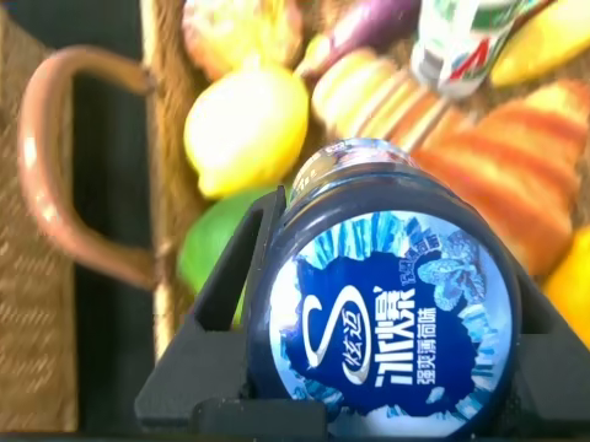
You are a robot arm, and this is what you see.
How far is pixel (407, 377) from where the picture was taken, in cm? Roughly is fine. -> 7
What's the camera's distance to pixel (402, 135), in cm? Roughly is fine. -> 22
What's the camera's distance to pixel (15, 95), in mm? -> 278
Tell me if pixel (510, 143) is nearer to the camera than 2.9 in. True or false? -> False
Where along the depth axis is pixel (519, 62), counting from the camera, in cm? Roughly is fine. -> 23
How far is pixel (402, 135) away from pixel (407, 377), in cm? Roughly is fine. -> 18
